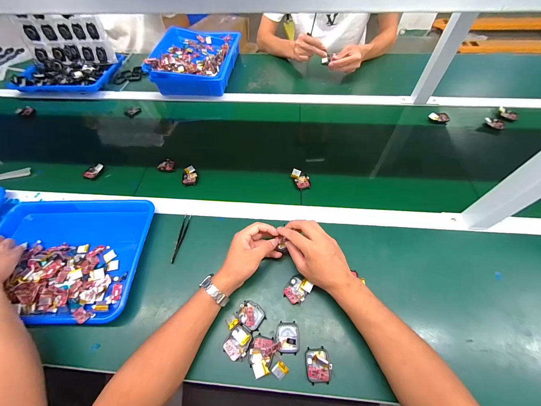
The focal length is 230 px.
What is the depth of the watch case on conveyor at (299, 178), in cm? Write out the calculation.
Edges: (294, 168), (305, 189)
Real size ≈ 5.9 cm
Size in pixels = √((305 − 294)² + (189 − 168)²) = 24 px
Distance from the camera = focal length × real size / size in pixels = 230 × 5.9 / 24 = 56.5 cm
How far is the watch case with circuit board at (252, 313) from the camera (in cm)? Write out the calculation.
Edges: (240, 305), (262, 321)
Real size ≈ 5.0 cm
Size in pixels = √((262 − 240)² + (321 − 305)²) = 27 px
Distance from the camera = focal length × real size / size in pixels = 230 × 5.0 / 27 = 42.6 cm
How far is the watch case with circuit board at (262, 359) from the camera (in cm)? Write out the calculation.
Edges: (271, 338), (255, 378)
Real size ≈ 6.9 cm
Size in pixels = √((271 − 255)² + (378 − 338)²) = 43 px
Distance from the camera = focal length × real size / size in pixels = 230 × 6.9 / 43 = 36.9 cm
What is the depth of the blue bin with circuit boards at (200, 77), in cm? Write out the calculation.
Edges: (143, 62), (235, 62)
Real size ≈ 33.4 cm
Size in pixels = 235 − 143 = 92 px
Distance from the camera = focal length × real size / size in pixels = 230 × 33.4 / 92 = 83.5 cm
